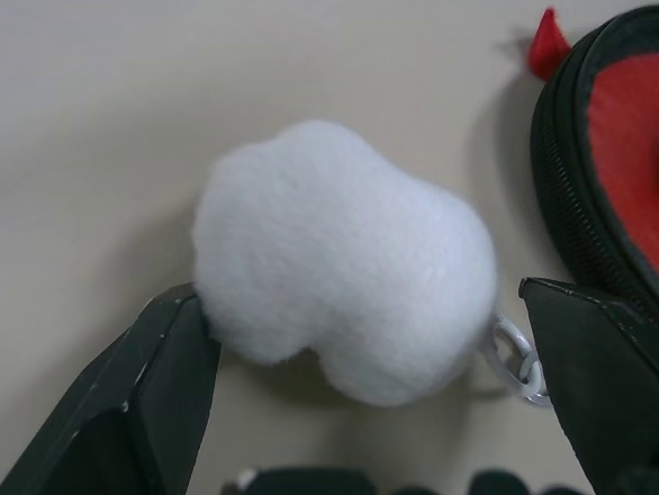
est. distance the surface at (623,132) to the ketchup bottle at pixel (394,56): No ketchup bottle in view.
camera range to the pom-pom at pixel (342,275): 0.077 metres.
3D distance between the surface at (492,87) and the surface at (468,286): 0.104 metres.
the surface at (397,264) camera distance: 0.079 metres.
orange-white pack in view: N.
